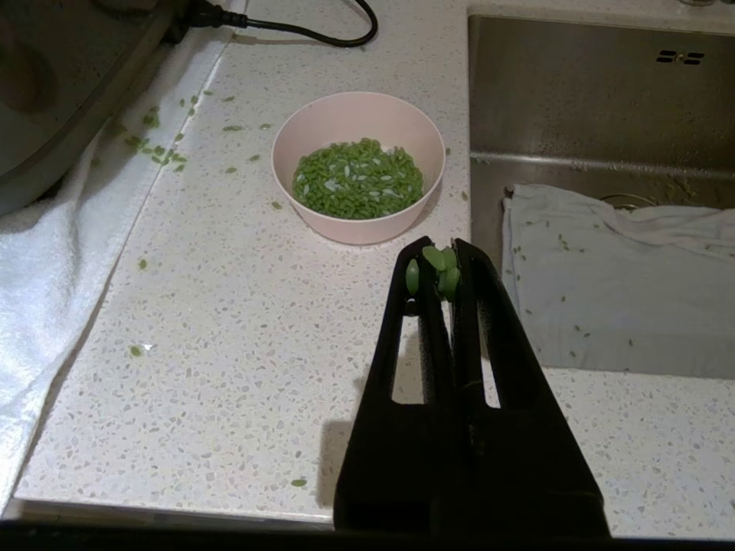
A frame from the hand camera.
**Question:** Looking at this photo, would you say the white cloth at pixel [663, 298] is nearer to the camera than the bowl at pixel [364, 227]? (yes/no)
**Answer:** no

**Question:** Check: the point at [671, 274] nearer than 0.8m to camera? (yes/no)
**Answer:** yes

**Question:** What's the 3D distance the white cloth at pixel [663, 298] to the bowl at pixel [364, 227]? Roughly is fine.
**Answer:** 40cm

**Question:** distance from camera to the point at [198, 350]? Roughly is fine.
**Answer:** 31cm

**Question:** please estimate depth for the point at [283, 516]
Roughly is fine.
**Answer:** 26cm

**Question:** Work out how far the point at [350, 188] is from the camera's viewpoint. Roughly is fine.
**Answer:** 36cm

